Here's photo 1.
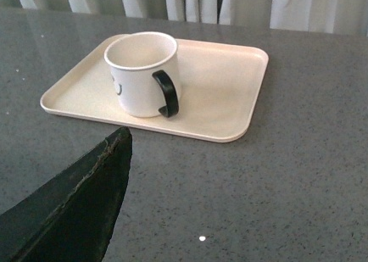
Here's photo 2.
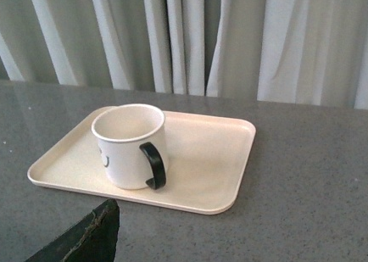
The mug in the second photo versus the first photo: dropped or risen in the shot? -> dropped
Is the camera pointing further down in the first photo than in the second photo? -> yes
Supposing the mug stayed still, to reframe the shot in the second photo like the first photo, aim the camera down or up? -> down
